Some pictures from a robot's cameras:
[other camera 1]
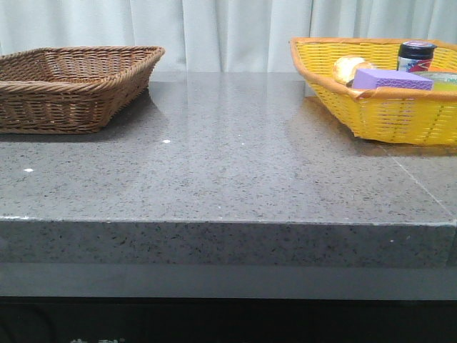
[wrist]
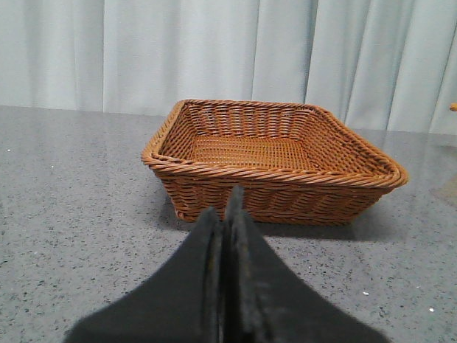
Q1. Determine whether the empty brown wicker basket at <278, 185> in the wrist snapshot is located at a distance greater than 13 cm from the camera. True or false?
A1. true

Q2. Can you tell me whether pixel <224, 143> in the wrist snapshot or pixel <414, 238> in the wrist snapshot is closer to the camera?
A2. pixel <414, 238> in the wrist snapshot

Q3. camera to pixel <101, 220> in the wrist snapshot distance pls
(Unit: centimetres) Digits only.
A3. 34

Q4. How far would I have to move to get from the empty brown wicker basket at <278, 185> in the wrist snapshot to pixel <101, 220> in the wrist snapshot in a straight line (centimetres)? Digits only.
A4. 17

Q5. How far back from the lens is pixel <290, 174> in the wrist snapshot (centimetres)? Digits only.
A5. 30

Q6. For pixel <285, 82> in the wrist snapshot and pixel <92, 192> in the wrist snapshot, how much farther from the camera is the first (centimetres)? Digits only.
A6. 36

